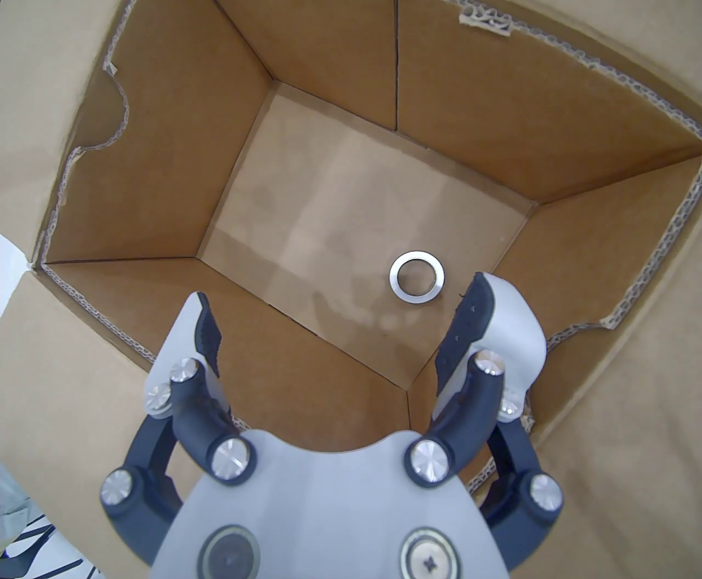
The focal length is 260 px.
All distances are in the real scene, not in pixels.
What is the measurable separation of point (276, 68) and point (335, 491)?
31.2cm

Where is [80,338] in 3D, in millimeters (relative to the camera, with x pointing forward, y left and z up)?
(149, 159, -37)

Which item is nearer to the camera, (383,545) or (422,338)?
(383,545)

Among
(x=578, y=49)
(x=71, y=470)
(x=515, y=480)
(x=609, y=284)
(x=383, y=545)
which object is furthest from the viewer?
(x=71, y=470)

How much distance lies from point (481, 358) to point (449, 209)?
0.664 ft

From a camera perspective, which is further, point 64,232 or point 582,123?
point 64,232

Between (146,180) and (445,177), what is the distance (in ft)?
0.85

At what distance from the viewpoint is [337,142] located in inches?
10.25

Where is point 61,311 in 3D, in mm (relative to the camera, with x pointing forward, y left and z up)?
(153, 177, -22)

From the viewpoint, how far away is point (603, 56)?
0.08 m

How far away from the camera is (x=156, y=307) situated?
0.20 meters

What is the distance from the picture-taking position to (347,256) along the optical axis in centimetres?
27.0

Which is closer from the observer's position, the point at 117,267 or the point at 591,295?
the point at 591,295

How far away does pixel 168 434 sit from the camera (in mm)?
77

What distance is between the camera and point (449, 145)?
0.22 metres

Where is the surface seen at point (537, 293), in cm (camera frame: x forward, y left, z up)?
(15.8, -12.3, -1.0)

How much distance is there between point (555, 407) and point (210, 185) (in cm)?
32.1

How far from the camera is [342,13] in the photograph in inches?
5.19

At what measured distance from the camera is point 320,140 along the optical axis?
263 mm

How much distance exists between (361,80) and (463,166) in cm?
11.8

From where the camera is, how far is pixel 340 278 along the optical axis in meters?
0.27

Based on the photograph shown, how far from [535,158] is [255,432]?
8.61 inches

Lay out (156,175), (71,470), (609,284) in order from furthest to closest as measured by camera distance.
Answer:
(156,175) → (71,470) → (609,284)
